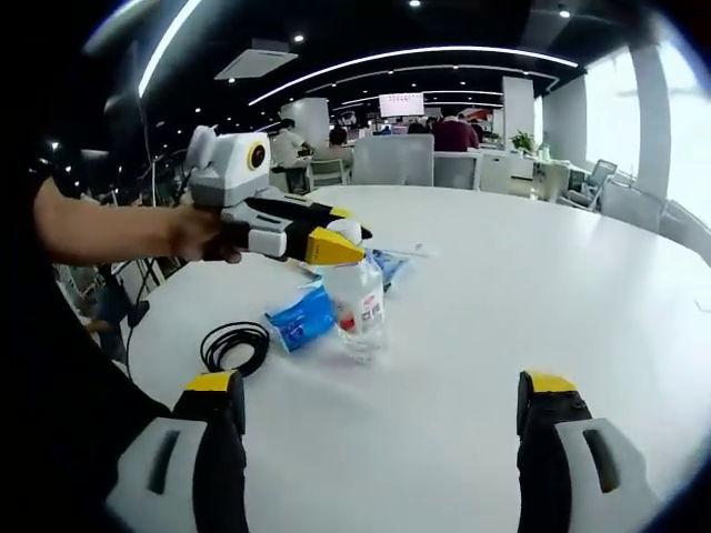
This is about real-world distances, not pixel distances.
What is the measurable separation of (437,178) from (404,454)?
4.669 ft

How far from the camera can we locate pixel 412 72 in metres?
3.96

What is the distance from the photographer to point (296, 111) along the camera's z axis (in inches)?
173.54

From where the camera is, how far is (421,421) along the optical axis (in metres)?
0.22

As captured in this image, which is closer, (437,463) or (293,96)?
(437,463)

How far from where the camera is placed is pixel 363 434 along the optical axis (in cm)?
21.0

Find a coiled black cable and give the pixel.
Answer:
(232, 342)

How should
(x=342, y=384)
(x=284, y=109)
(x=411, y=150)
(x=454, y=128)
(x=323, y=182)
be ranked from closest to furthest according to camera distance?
1. (x=342, y=384)
2. (x=411, y=150)
3. (x=454, y=128)
4. (x=323, y=182)
5. (x=284, y=109)

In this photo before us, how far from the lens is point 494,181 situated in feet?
9.04

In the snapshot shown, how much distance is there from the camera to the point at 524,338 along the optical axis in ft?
0.94

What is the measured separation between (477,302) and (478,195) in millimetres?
694

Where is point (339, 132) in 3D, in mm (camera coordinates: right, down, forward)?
(-453, -1790, 2613)

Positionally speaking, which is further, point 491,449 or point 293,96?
point 293,96

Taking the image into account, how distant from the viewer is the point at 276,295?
43.5 centimetres

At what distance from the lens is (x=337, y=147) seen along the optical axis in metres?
2.69

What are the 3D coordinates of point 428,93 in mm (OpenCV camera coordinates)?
(1350, -4521, 4585)

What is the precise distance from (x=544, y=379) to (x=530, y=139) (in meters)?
3.99

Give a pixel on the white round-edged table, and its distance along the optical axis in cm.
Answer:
(522, 300), 35.4 cm

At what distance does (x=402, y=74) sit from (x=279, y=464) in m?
6.33

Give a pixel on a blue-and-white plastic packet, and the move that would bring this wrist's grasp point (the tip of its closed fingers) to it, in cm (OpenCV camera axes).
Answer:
(300,318), offset (-12.1, 1.2, 20.5)
